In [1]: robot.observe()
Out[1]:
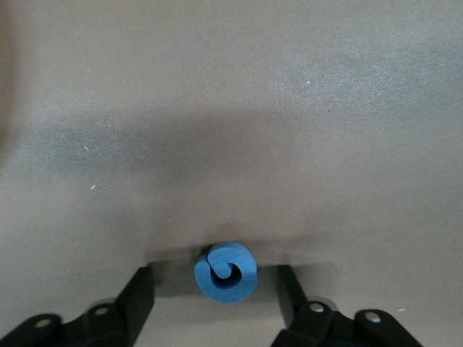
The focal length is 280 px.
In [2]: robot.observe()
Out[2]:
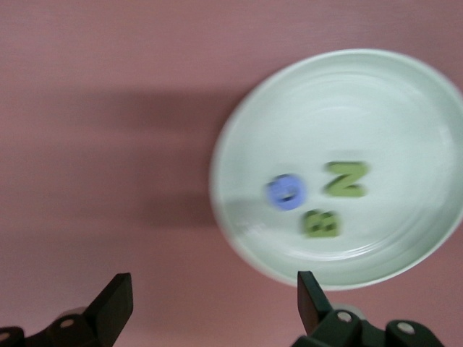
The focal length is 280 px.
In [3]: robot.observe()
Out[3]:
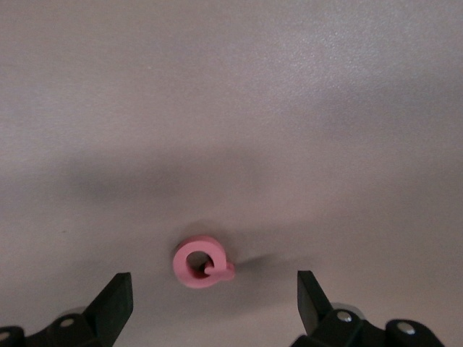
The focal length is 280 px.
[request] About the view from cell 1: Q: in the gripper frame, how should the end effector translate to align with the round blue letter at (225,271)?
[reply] It needs 0.7 centimetres to the right and 1.2 centimetres up.
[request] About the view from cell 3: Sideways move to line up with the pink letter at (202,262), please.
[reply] 0.9 centimetres to the left, more or less.
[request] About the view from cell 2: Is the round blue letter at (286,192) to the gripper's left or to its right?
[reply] Right.
